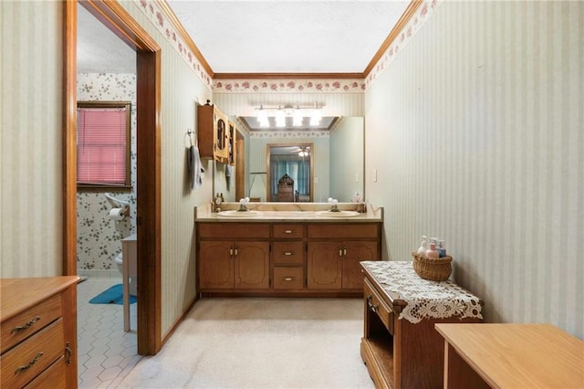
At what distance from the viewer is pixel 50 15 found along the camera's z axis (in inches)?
42.1

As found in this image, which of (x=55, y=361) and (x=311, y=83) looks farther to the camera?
(x=311, y=83)

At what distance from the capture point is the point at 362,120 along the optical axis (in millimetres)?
3162

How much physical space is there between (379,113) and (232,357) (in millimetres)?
2519

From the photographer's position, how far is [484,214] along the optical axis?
1.26 metres

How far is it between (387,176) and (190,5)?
213 centimetres

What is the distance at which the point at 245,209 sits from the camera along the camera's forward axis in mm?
3119

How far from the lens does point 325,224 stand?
2682 millimetres

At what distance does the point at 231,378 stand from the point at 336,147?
8.26ft

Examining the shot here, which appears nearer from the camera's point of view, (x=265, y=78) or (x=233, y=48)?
(x=233, y=48)

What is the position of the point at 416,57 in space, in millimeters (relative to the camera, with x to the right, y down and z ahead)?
(911, -997, 1926)

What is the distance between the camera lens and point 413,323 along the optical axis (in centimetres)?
121

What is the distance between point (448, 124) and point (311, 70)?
75.4 inches

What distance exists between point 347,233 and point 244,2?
2142 millimetres

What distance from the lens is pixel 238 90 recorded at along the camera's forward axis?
318 cm

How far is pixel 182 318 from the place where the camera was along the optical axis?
91.4 inches

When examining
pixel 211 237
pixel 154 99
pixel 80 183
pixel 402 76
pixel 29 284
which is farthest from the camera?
pixel 80 183

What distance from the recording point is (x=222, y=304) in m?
2.63

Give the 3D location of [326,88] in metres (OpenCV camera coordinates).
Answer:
(0.41, -1.28, 3.18)

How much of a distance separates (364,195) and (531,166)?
2150 millimetres

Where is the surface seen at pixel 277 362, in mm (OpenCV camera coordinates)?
(-94, 1121, 1753)

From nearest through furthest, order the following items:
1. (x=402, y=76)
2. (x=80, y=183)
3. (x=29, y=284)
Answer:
(x=29, y=284) < (x=402, y=76) < (x=80, y=183)

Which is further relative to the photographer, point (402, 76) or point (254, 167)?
point (254, 167)
